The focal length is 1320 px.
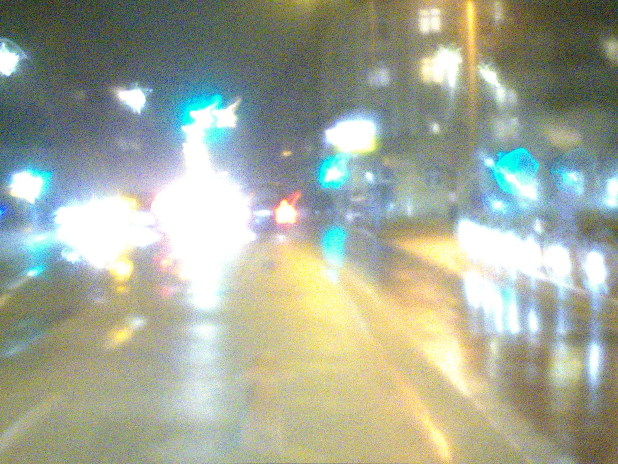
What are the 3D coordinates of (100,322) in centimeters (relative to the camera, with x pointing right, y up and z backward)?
(-219, -94, -1391)

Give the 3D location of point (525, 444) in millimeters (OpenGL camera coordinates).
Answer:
(1233, -1203, -7543)

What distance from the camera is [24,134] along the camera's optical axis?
6629 centimetres

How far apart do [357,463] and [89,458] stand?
4.73ft

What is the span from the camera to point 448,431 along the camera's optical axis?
7984mm

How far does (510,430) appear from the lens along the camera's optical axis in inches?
313

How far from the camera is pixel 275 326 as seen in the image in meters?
13.9

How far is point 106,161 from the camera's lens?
67.1 meters

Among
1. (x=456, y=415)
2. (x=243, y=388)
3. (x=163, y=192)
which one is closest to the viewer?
(x=456, y=415)

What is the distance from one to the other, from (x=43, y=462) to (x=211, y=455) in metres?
0.92

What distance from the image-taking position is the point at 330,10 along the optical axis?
57113 millimetres

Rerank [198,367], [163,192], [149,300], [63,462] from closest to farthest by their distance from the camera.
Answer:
1. [63,462]
2. [198,367]
3. [149,300]
4. [163,192]

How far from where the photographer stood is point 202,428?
8067 mm

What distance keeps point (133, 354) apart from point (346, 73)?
47.0m

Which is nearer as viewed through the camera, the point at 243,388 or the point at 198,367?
the point at 243,388

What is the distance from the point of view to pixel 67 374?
402 inches

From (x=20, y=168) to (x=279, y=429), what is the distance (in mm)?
60081

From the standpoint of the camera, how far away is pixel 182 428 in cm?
826

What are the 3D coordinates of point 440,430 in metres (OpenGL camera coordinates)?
(0.79, -1.18, -7.93)

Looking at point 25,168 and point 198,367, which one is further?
point 25,168

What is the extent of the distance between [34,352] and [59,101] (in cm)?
5624

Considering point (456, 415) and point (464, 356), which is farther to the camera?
point (464, 356)

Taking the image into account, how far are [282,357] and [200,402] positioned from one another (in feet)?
7.87
